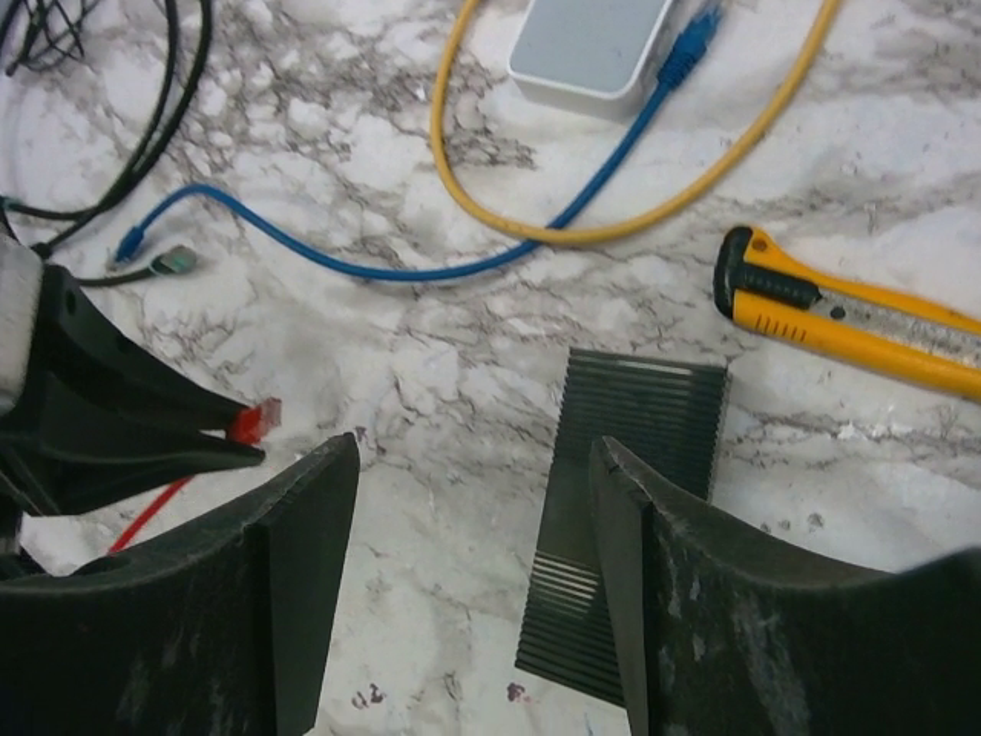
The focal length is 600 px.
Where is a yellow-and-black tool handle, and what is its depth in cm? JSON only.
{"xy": [894, 333], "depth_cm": 22.4}
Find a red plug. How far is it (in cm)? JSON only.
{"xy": [253, 422], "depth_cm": 25.4}
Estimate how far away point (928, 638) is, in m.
0.04
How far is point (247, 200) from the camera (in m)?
0.39
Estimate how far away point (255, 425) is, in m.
0.25
